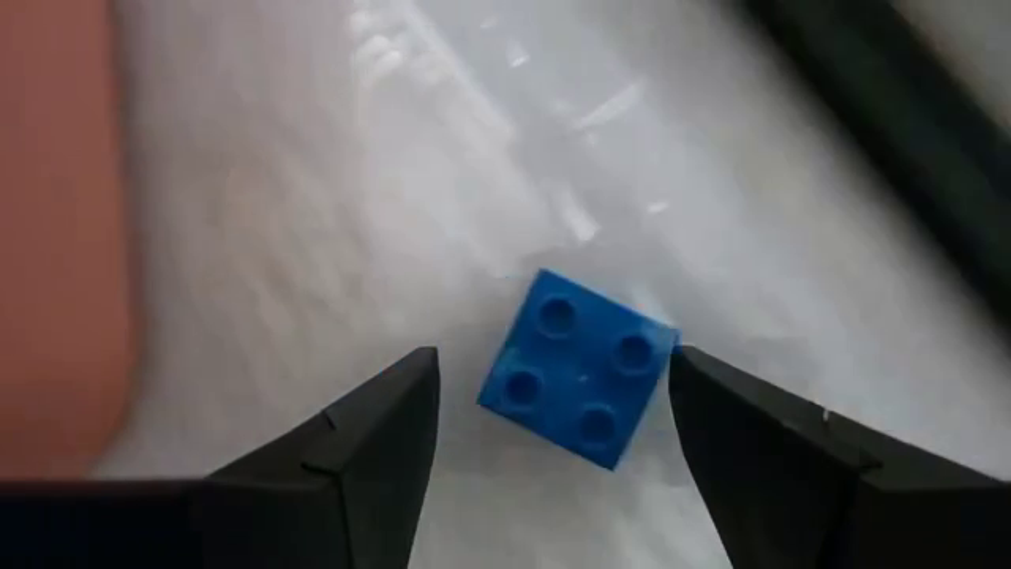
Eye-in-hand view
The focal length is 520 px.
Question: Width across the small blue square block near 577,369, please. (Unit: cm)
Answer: 3.1 centimeters

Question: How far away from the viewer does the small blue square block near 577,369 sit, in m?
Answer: 0.102 meters

